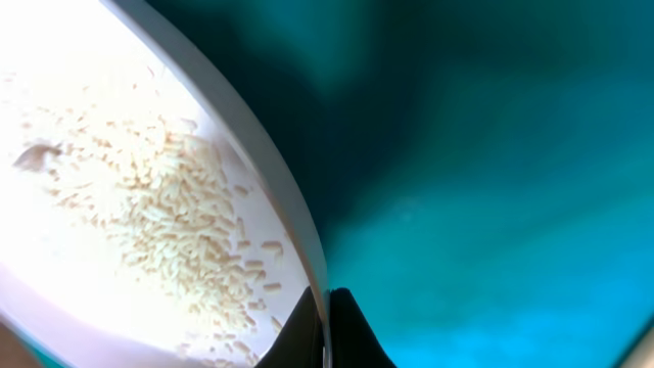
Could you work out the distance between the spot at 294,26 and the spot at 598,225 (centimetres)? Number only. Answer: 9.9
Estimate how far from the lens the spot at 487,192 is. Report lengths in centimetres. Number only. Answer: 9.5
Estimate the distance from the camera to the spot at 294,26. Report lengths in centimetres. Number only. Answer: 8.4
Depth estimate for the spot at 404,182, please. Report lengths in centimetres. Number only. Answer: 9.9
